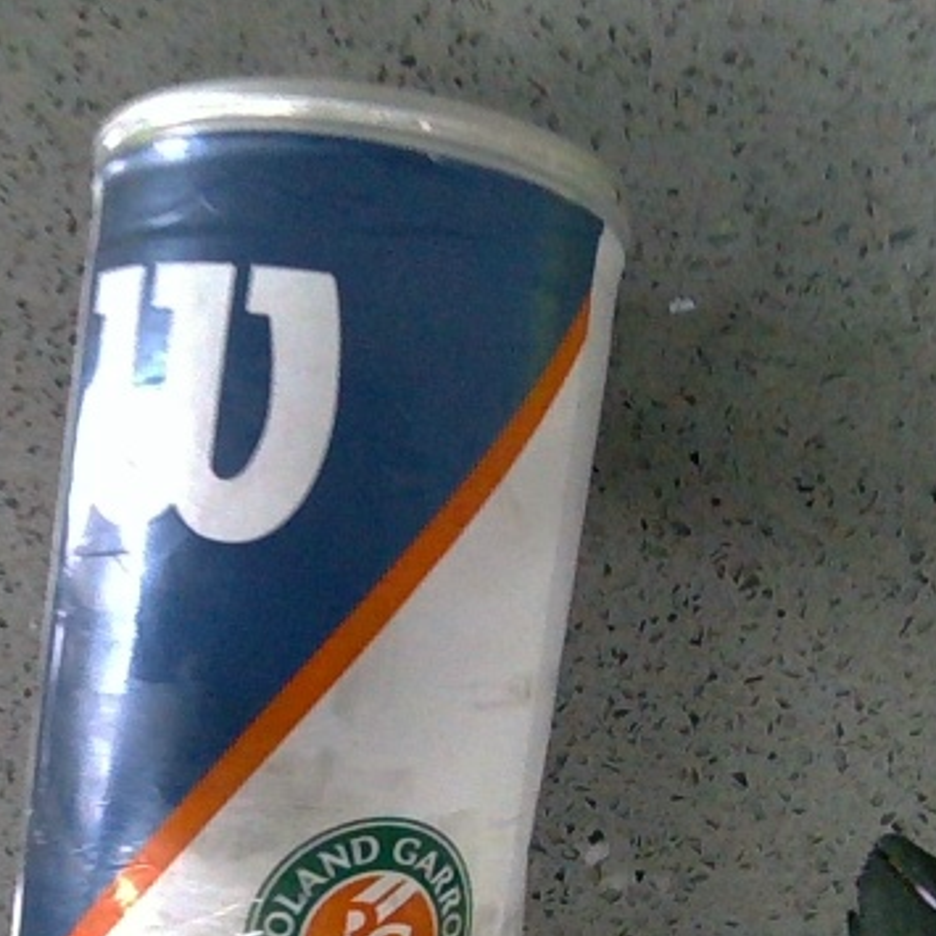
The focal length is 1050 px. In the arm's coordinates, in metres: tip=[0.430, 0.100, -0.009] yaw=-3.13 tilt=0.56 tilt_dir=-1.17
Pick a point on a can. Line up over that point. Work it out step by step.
Can: at (312, 718)
Spot straight below the gripper: (417, 824)
Gap right in the image ~ -0.011 m
Gap up in the image ~ 0.011 m
Image right, in the arm's axes = (cos(yaw), sin(yaw)) = (cos(-3.13), sin(-3.13)) = (-1.000, -0.012)
Image up, in the arm's axes = (-sin(yaw), cos(yaw)) = (0.012, -1.000)
Move = gap right * image right + gap up * image up = -0.011 * (-1.000, -0.012) + 0.011 * (0.012, -1.000) = (0.011, -0.011) m
New position = tip + move = (0.430, 0.100) + (0.011, -0.011) = (0.441, 0.089) m
Length of the move = sqrt(0.011**2 + (-0.011)**2) = 0.016 m
Lined up already (within 0.02 m)? 0.016 < 0.02, so yes
